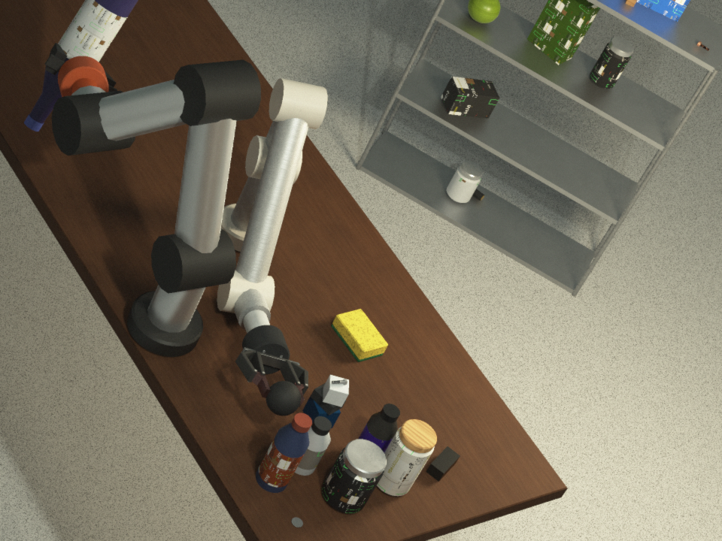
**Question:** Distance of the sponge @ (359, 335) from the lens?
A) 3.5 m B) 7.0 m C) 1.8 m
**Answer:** A

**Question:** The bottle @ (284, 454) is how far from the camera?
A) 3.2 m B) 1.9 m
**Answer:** A

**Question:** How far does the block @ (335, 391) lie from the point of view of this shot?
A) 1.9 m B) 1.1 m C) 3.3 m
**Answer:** C

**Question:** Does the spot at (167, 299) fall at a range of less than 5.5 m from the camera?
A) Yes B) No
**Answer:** A

